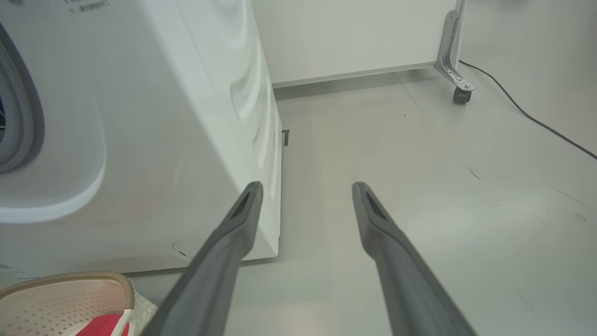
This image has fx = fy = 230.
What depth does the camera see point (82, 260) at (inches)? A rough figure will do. Point (82, 260) sits about 15 in away.
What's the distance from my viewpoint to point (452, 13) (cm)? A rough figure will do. Approximately 64 cm.
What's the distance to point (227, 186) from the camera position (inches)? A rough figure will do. Looks like 11 in.
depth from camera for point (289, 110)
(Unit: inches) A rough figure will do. Maybe 32 in.
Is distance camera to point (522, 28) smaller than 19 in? No.
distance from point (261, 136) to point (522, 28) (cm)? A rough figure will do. The distance is about 150 cm.
